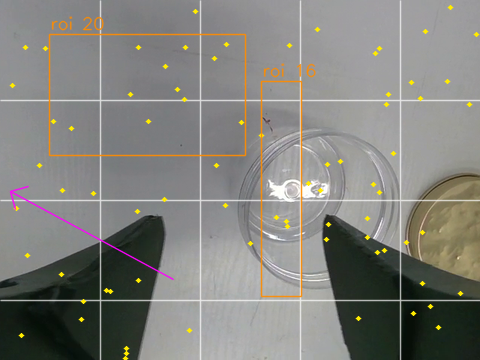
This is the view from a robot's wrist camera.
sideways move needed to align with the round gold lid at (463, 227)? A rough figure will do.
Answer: Right 16 centimetres
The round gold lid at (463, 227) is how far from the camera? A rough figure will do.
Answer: Approximately 23 centimetres
